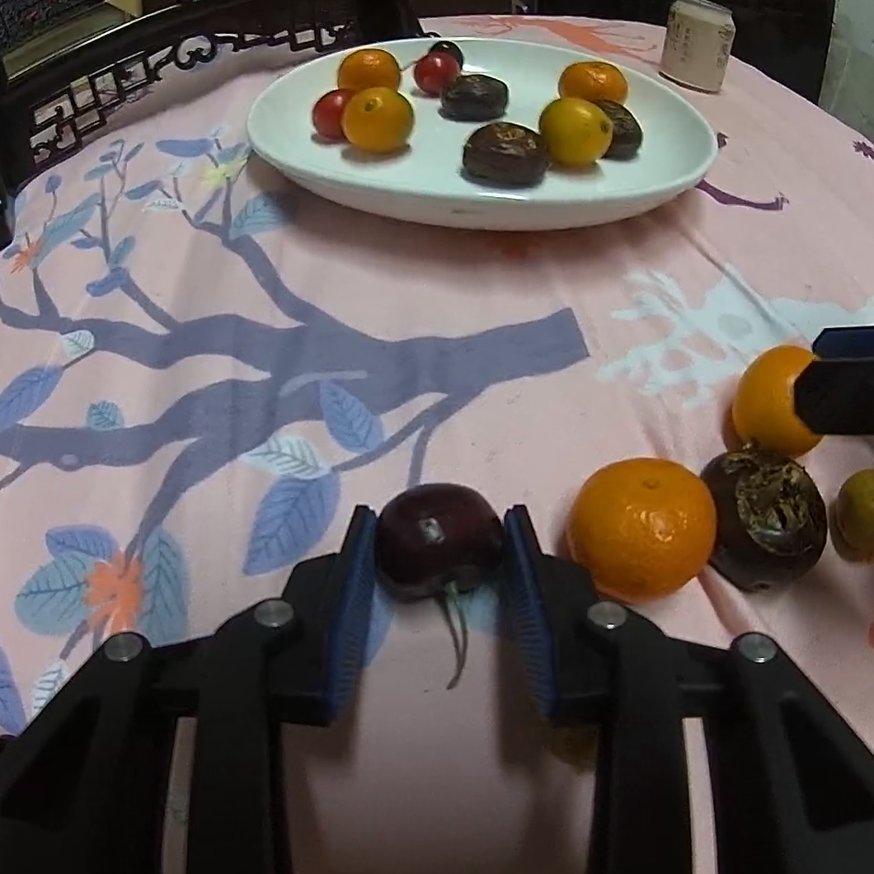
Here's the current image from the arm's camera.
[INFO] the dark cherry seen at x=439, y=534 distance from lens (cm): 10.5
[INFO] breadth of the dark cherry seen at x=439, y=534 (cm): 2.9
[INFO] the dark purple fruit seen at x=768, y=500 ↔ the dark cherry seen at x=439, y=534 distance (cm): 8.8
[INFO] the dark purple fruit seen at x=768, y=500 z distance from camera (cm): 11.1
